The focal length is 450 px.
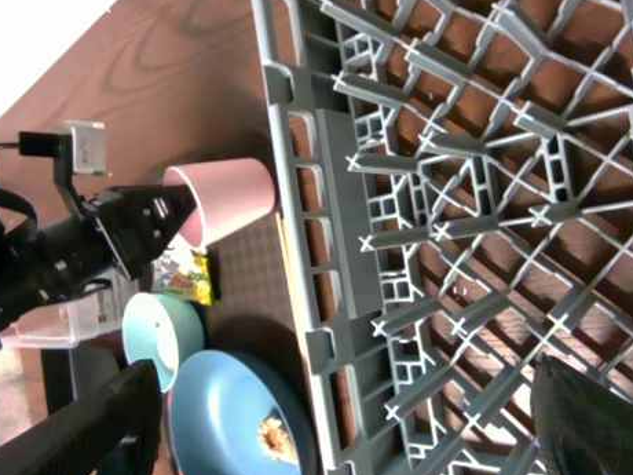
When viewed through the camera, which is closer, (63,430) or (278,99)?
(63,430)

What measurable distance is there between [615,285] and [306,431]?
0.291 meters

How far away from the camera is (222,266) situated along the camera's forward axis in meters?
0.518

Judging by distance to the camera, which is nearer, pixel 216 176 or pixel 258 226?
pixel 216 176

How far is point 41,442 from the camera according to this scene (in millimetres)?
66

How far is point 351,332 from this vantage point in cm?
33.7

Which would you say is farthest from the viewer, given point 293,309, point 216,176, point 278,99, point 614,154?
point 293,309

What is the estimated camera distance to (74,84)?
728 mm

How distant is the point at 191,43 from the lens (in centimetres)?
52.7

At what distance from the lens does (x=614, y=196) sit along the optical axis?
0.256 m

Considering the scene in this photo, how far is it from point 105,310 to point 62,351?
288 millimetres

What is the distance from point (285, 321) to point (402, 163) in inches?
8.56

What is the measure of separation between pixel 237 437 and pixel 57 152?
352mm

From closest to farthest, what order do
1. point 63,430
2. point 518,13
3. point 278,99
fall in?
point 63,430
point 518,13
point 278,99

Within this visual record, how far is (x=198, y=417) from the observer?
527 mm

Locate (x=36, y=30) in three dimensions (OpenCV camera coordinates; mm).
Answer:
(-408, -303, 678)

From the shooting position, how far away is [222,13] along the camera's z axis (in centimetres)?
48.9

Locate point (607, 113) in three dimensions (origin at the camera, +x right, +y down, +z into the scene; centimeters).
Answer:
(17.3, -7.4, 25.1)

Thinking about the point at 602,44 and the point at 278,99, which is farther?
the point at 278,99

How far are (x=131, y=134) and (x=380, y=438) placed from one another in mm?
509

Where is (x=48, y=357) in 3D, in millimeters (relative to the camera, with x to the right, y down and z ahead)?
(-452, 203, 793)

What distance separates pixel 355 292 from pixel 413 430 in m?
0.129

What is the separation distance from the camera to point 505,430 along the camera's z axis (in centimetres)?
30.7
